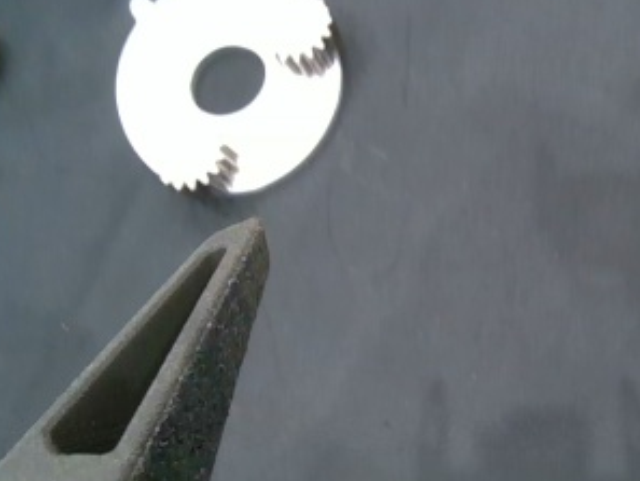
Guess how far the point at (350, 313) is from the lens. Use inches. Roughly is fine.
16
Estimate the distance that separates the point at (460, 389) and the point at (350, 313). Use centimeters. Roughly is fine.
8
